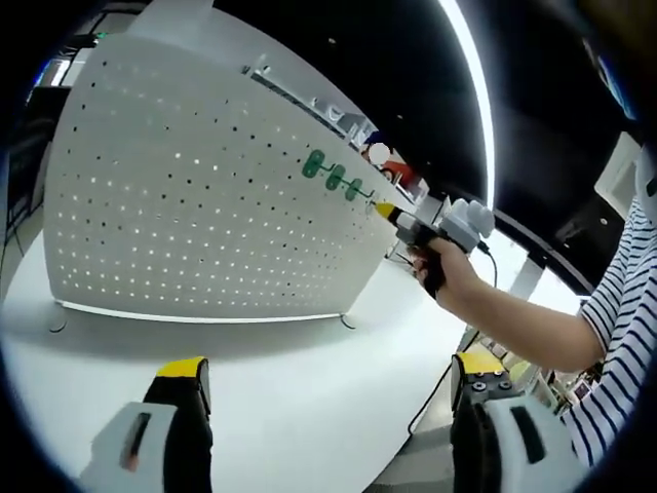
[request] Quick one: the white table near (x=308, y=380) or the white pegboard mounting plate near (x=205, y=195), which is farther out from the camera?
[reply] the white table
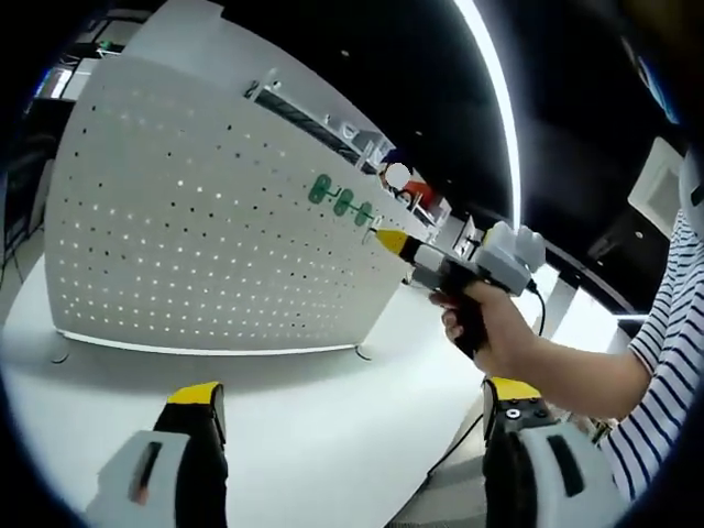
[request] Quick one: the white table near (x=319, y=440) or the white perforated mounting board near (x=198, y=231), which is farther out from the camera?
[reply] the white table
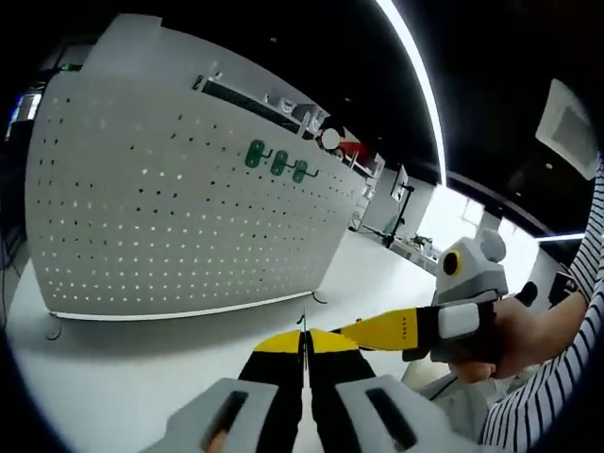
[request] Quick one: the spot at (x=347, y=313) or the spot at (x=412, y=228), which is farther out from the camera?
[reply] the spot at (x=412, y=228)
